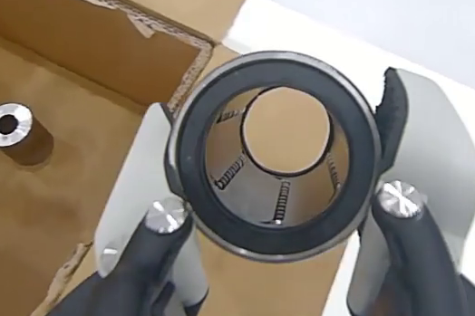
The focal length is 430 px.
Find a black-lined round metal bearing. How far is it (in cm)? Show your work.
Location: (257, 212)
Edges: (243, 256), (305, 55)
Size in pixels = √((305 - 243)² + (256 - 55)²) = 210 px
Physical size ≈ 4.9 cm
Depth = focal length · physical size / size in pixels = 430 · 4.9 / 210 = 10.0 cm
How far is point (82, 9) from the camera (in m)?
0.306
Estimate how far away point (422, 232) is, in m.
0.075
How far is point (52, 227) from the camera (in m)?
0.359
